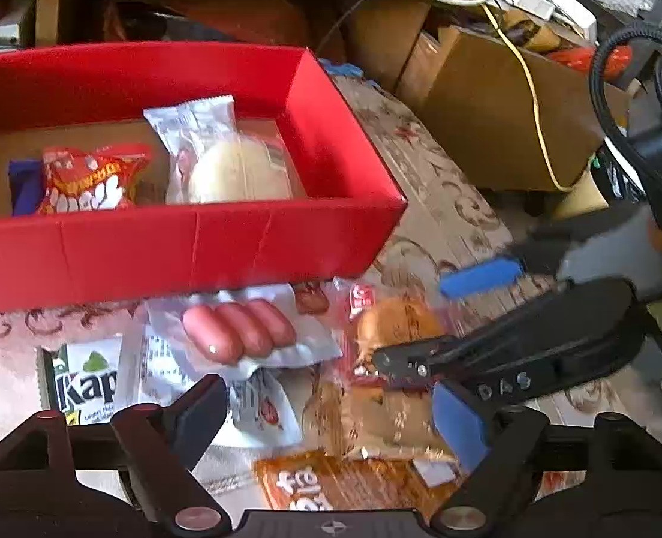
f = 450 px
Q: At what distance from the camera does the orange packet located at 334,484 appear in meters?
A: 0.194m
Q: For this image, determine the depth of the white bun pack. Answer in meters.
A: 0.242m
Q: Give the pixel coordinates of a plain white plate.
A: I can't answer that: there isn't a plain white plate in the photo.
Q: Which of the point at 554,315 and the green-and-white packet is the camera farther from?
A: the green-and-white packet
